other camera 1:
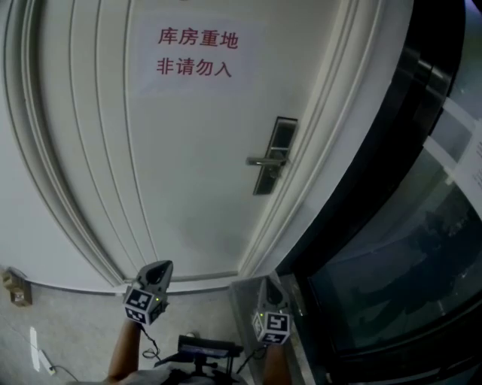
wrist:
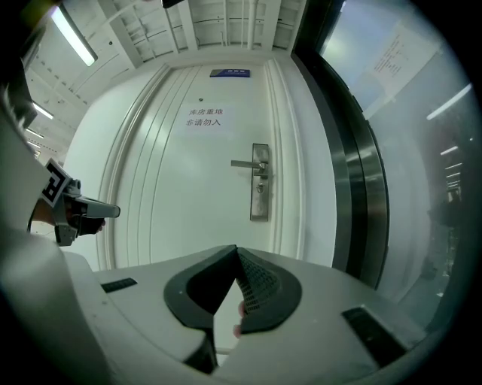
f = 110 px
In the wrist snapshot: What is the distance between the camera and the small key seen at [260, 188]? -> The depth is 18.0 inches.
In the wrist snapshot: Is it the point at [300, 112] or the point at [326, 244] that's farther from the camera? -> The farther one is the point at [300, 112].
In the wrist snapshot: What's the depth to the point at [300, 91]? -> The depth is 22.5 inches.
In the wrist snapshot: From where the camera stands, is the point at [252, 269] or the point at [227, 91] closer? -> The point at [252, 269].
